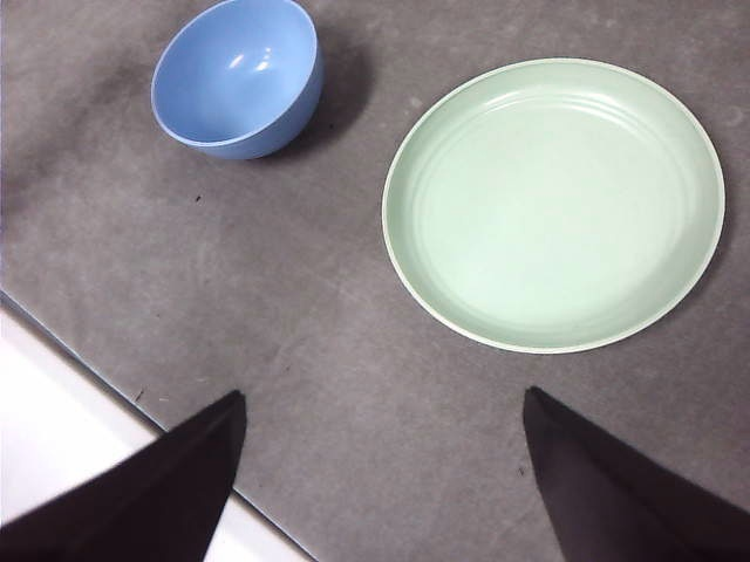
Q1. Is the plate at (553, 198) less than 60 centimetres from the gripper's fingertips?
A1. yes

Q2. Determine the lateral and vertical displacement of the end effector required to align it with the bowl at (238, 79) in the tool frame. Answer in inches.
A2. left by 4.8, up by 2.7

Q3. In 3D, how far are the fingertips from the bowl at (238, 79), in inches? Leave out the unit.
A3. 15.4

